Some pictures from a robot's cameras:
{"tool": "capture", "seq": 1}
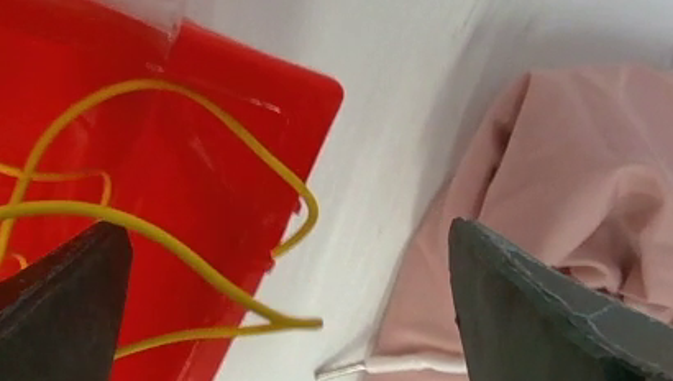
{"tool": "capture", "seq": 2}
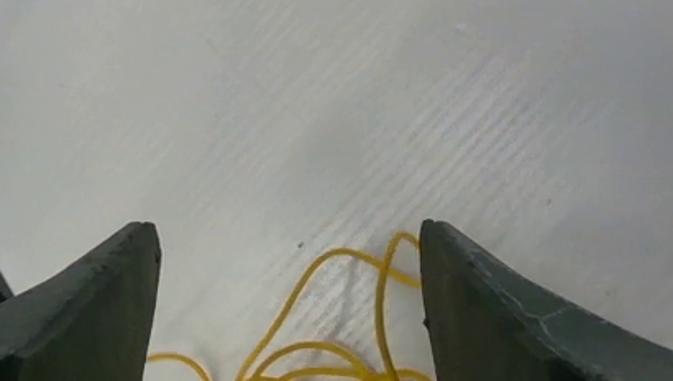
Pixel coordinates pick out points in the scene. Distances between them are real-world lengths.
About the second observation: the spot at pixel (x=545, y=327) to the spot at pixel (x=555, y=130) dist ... 10.8 centimeters.
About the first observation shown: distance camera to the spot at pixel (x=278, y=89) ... 12.6 centimeters.
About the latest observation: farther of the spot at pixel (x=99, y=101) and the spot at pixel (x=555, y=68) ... The spot at pixel (x=99, y=101).
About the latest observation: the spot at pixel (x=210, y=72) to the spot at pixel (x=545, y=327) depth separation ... 14.2 centimeters.
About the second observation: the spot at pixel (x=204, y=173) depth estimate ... 23.0 centimeters.
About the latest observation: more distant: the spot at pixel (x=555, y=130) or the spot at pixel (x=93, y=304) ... The spot at pixel (x=555, y=130).
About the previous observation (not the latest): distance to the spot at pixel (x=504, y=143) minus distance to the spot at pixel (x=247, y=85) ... 9.9 centimeters.
